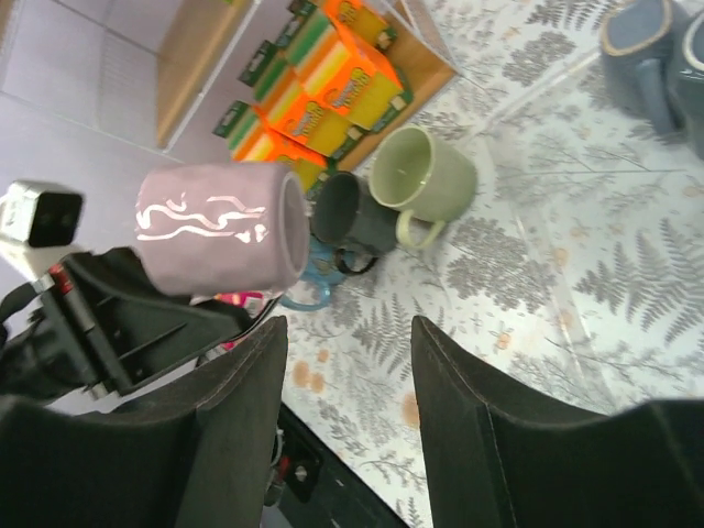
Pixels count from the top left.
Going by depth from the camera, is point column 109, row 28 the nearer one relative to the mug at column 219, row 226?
No.
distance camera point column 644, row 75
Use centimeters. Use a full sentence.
The estimated depth of point column 644, row 75 from the camera is 30.7 cm.
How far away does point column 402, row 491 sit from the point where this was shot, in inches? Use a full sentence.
The distance from the camera to point column 402, row 491 is 18.8 in.
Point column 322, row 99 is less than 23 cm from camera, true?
No.
